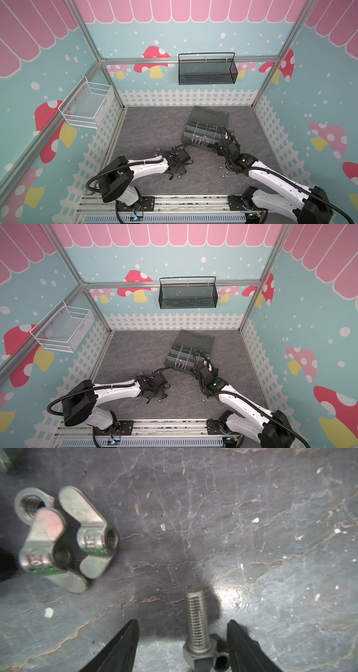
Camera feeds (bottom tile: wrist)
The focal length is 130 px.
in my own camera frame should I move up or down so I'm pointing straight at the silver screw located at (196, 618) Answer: up
